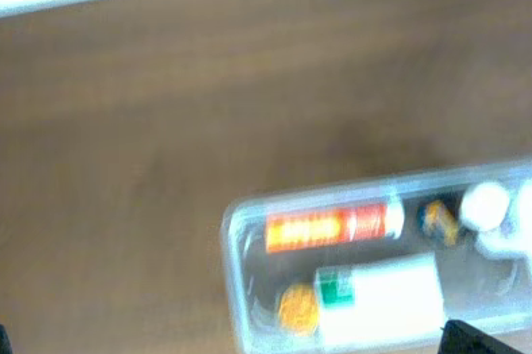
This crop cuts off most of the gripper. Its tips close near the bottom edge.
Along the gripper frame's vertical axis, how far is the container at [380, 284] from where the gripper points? Down: 20.4 cm
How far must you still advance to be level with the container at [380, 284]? 28.4 cm
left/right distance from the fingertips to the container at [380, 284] Right: 15.1 cm
